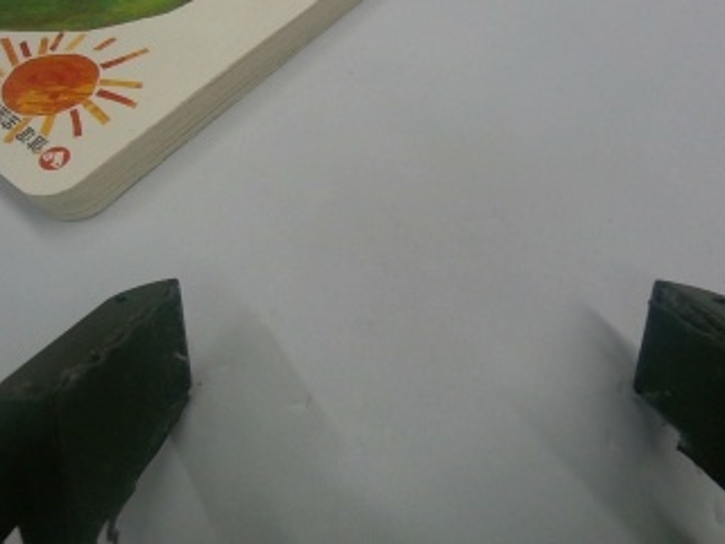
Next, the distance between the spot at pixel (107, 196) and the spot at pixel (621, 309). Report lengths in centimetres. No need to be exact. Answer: About 12 centimetres, straight-line.
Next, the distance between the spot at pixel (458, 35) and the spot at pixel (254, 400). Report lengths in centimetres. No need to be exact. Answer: About 12 centimetres, straight-line.
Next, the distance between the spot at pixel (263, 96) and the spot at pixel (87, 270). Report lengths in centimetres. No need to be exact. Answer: About 6 centimetres, straight-line.
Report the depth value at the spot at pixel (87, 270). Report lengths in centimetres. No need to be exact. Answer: Looks like 11 centimetres.
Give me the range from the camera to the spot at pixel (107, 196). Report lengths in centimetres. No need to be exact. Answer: The depth is 12 centimetres.
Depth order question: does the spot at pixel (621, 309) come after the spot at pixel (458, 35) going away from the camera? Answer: no
